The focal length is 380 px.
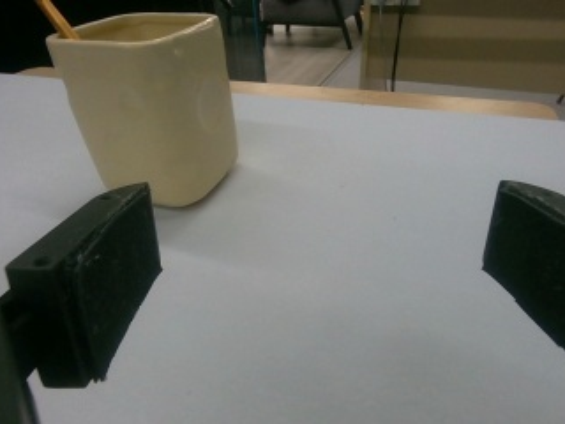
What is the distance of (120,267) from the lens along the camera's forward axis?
0.266 ft

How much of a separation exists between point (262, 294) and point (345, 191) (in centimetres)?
10.7

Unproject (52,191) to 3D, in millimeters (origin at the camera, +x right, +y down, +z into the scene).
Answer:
(-184, -16, 310)

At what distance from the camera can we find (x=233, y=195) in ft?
0.93

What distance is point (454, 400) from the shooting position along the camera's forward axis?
149mm

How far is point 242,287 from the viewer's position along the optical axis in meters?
0.21

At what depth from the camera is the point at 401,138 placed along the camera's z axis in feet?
1.10

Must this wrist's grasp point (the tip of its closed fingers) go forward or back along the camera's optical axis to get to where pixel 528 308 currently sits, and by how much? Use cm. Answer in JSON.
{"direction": "back", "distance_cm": 2.8}

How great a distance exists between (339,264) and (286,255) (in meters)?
0.03

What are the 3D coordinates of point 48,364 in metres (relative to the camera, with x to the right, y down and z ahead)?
(-0.041, 0.027, 0.068)

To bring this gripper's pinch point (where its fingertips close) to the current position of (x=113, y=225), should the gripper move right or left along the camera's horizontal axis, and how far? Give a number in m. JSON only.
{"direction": "left", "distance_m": 0.047}

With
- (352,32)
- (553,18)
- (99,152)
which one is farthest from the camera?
(352,32)

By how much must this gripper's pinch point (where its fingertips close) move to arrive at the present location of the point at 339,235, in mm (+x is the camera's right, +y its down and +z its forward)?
(23, 6, 123)

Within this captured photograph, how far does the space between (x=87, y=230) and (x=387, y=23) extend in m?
1.51

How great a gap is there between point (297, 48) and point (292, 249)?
3273 millimetres

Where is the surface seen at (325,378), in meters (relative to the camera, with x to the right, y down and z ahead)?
(0.018, 0.071, 0.161)

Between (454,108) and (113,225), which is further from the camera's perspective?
(454,108)

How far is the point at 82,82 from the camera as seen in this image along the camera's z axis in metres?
0.22

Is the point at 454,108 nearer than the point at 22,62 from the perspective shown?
Yes

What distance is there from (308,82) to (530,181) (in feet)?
7.70

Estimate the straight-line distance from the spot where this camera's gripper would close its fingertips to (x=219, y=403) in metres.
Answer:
0.09

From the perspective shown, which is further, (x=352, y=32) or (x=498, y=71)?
(x=352, y=32)

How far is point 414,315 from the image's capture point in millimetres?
182

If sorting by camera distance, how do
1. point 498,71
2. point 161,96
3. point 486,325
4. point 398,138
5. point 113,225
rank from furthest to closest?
point 498,71, point 398,138, point 161,96, point 486,325, point 113,225

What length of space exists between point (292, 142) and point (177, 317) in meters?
0.20

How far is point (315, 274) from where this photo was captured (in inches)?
8.27

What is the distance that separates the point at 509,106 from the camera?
1.405 feet
